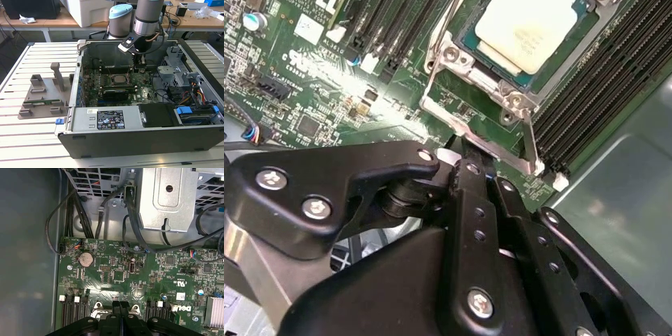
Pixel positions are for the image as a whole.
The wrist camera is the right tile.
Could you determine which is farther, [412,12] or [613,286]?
[412,12]

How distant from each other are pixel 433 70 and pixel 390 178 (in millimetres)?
101

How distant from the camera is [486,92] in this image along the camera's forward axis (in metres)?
0.189

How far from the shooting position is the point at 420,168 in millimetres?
111

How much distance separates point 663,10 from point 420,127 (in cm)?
15.1

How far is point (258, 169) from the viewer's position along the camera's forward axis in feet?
0.237

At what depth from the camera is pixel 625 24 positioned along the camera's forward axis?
0.175 meters

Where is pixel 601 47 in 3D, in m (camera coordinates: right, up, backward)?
(0.088, 0.069, -0.181)

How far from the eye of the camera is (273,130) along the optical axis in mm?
203

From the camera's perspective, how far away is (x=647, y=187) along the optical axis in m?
0.168

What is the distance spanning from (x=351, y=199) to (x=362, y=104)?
0.359 ft

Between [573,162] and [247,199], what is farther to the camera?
[573,162]

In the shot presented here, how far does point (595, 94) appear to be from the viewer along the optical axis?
0.632 feet

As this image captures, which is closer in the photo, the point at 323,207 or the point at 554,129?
the point at 323,207

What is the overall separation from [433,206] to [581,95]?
0.127 meters

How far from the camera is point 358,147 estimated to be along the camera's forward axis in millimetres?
101

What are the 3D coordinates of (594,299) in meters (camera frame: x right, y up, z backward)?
(0.047, -0.042, -0.103)

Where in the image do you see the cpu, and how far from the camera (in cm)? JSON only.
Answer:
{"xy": [529, 20], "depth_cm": 16.7}
